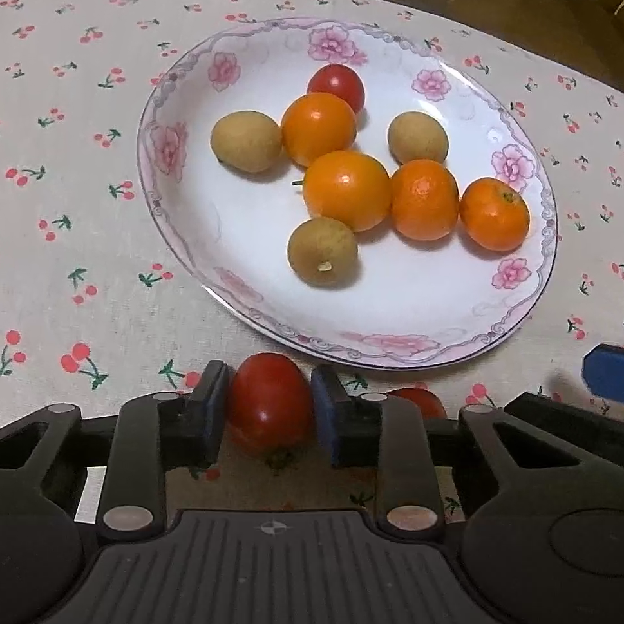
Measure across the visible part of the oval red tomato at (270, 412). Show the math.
Physical size ≈ 3.3 cm
Edges: (264, 352), (275, 457)
Size in the image = sqrt((275 - 264)^2 + (457 - 352)^2) = 106 px
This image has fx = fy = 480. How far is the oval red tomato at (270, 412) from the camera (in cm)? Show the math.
Distance from the camera = focal length * physical size / size in the image = 480 * 3.3 / 106 = 14.9 cm
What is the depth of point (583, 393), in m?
0.189
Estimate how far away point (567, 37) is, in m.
0.880
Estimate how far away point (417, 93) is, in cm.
24.0
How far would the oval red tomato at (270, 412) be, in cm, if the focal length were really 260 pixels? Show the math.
Distance from the camera = focal length * physical size / size in the image = 260 * 3.3 / 106 = 8.1 cm
